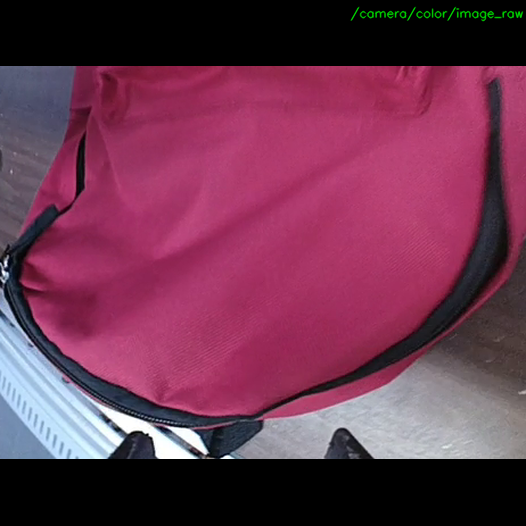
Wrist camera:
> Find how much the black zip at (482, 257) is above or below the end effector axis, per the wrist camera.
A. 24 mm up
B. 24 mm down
A. 24 mm up
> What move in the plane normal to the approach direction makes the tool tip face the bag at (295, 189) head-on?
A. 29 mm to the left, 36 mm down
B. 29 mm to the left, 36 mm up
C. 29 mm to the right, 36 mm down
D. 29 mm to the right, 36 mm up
D. 29 mm to the right, 36 mm up
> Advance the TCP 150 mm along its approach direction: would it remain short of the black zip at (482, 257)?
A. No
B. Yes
A. No
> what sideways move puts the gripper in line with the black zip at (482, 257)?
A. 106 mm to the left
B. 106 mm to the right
B. 106 mm to the right
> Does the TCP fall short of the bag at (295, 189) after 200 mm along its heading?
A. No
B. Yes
A. No
